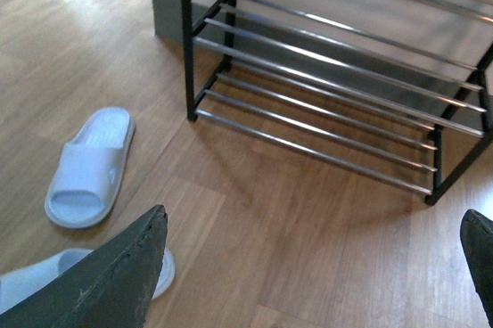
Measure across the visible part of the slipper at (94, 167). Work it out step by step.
Physical size ≈ 10.3 cm
Endpoints: (61, 156), (121, 177)
Apparent size = √((121 − 61)² + (177 − 156)²) = 64 px
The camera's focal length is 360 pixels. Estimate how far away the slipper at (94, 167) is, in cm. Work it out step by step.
Depth = focal length × physical size / apparent size = 360 × 10.3 / 64 = 57.9 cm
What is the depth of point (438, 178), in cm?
68.8
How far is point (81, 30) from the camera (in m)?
0.866
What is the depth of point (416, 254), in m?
0.611
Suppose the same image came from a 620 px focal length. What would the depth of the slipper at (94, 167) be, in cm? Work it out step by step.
Depth = focal length × physical size / apparent size = 620 × 10.3 / 64 = 99.8 cm
